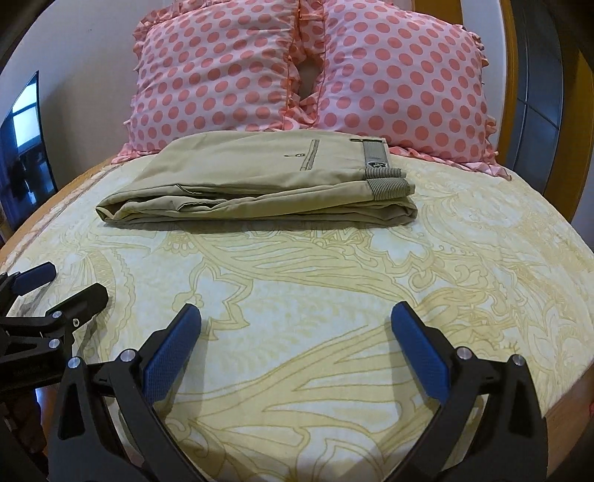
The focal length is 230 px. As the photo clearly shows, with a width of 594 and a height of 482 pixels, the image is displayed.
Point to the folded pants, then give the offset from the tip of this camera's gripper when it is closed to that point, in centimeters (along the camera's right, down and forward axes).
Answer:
(256, 181), offset (-3.3, -8.4, 4.9)

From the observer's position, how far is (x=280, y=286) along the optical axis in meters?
0.13

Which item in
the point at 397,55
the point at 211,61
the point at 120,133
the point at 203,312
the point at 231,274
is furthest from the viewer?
the point at 120,133

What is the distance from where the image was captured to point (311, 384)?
86 millimetres

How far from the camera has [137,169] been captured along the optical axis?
1.149 ft

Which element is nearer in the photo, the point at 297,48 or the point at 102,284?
the point at 102,284

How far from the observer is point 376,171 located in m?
0.18

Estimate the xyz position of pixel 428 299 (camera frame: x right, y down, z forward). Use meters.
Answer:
(0.077, 0.034, 0.115)

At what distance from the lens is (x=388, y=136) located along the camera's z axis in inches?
14.71

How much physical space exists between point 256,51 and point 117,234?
1.413 ft

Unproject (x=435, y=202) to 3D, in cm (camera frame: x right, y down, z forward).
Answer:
(15.3, -4.3, 21.7)

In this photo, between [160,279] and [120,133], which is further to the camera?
[120,133]

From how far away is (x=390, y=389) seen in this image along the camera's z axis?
81 mm

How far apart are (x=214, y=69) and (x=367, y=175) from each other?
0.42 metres

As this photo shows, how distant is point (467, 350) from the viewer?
6.1 centimetres

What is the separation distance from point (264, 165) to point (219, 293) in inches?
6.25

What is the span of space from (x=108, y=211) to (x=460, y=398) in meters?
0.30

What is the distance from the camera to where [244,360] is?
96mm
